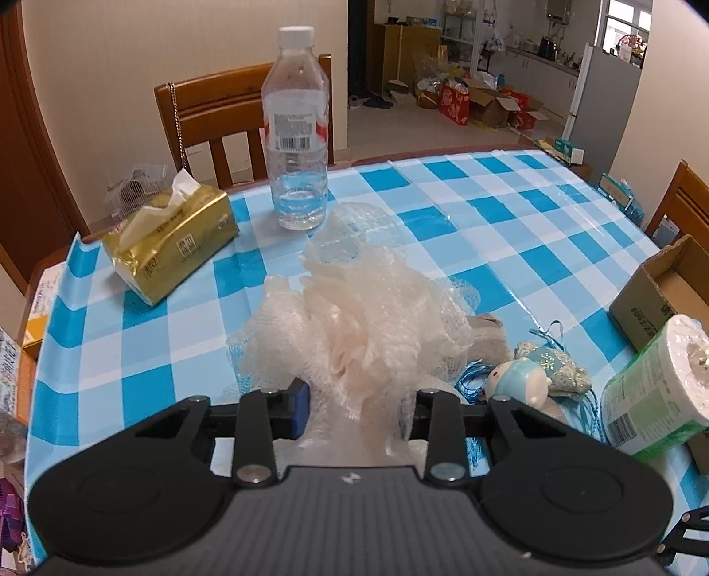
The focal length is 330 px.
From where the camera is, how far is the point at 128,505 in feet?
0.139

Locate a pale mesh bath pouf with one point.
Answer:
[367,319]

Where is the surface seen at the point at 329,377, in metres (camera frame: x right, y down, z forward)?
(-0.009, 0.031, 0.128)

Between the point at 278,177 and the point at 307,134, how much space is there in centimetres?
5.9

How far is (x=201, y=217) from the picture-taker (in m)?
0.307

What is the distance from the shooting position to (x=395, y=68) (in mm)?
2968

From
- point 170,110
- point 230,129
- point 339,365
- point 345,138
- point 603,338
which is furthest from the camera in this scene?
point 345,138

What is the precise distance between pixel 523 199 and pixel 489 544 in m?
0.508

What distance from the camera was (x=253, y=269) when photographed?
33.2 cm

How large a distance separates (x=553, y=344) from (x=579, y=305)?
0.260ft

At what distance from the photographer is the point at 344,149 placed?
202.9 centimetres

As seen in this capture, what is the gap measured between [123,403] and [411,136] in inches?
105.15

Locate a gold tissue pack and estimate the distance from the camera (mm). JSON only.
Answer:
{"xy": [173, 239], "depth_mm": 288}

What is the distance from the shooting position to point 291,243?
0.358 m

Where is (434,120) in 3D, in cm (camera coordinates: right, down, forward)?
(78.4, -167.4, 272.4)

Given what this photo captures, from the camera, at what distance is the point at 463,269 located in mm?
338

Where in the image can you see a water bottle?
(297, 142)

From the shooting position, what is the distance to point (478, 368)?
0.821 ft

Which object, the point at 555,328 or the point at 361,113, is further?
the point at 361,113

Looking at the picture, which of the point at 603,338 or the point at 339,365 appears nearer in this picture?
the point at 339,365

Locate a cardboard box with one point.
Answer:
(665, 288)
